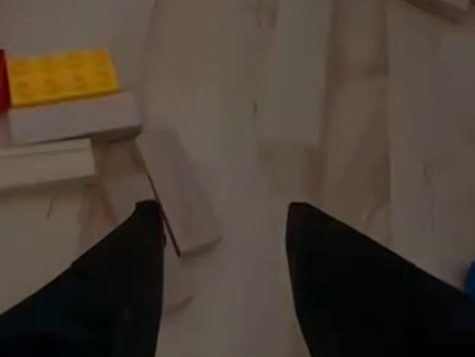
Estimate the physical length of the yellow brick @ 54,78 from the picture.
6.2 cm.
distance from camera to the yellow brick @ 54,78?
29.8 cm.
